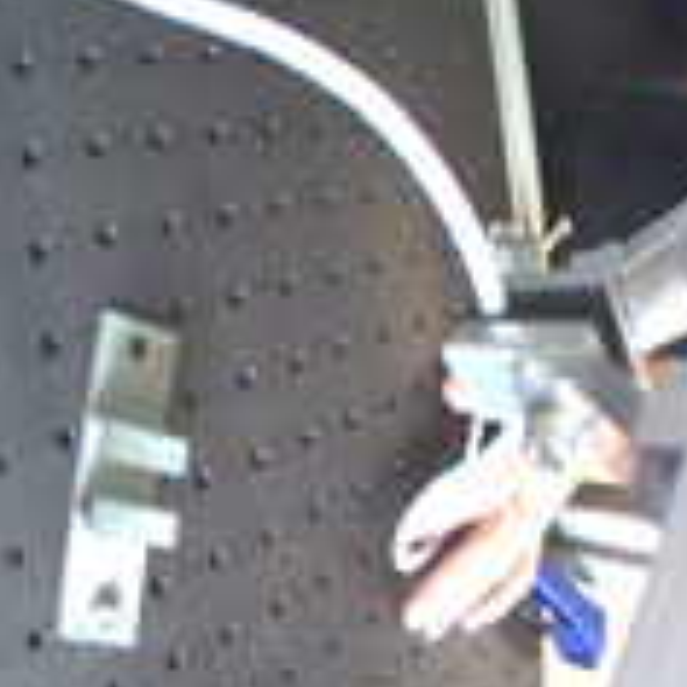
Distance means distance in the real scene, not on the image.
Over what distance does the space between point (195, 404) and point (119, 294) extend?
4.3 centimetres

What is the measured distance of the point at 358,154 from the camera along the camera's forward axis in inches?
11.14

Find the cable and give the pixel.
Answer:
(375, 101)

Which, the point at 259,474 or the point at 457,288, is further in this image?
the point at 457,288

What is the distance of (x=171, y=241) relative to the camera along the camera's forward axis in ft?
0.741

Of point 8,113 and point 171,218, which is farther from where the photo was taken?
point 171,218

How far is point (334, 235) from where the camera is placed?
0.274 meters

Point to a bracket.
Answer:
[125, 468]

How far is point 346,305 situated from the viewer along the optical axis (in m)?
0.278

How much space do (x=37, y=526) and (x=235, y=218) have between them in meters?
0.116

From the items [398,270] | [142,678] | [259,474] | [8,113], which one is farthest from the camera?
[398,270]

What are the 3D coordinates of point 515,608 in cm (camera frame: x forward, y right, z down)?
(35.8, 10.5, 12.2)

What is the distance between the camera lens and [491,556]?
0.301 metres

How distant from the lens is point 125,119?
214 millimetres

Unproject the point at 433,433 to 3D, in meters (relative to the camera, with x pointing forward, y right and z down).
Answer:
(0.314, 0.046, 0.035)

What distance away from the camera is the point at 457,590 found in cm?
29.7

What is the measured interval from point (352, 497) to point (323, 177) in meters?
0.109

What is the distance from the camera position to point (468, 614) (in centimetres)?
32.1

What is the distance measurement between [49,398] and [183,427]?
5.2cm
